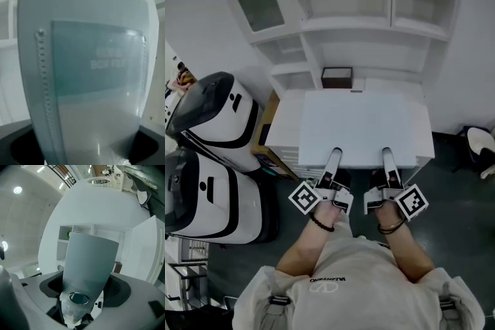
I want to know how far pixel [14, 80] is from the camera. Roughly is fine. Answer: It's roughly 67 centimeters from the lens.
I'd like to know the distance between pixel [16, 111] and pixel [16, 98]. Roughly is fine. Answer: It's about 11 centimeters.
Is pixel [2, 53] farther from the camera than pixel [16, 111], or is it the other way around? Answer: Pixel [16, 111].
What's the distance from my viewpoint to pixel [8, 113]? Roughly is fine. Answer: Depth: 67 centimeters.
